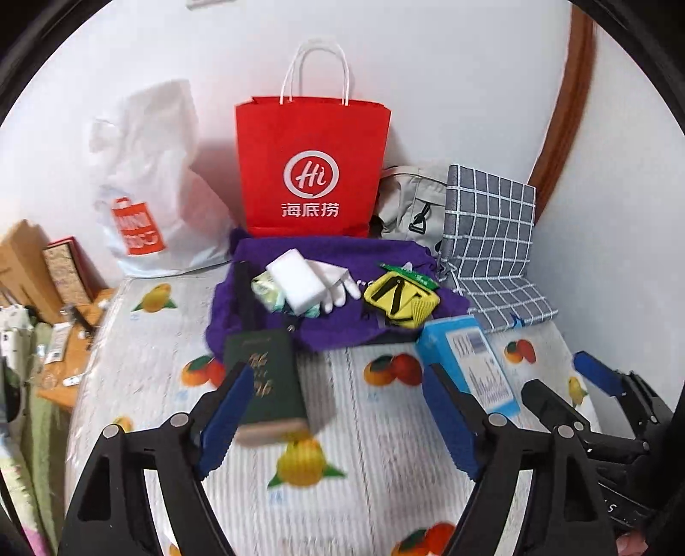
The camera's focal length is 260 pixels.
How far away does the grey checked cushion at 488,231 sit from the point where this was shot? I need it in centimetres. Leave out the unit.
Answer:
43.2
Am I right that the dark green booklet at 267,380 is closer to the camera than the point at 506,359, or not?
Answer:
Yes.
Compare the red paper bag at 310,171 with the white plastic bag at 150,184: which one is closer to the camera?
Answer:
white plastic bag
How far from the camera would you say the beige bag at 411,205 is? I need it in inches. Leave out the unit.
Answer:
18.3
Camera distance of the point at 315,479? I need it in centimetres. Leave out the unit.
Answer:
23.9
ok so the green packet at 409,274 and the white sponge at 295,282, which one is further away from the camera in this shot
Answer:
green packet
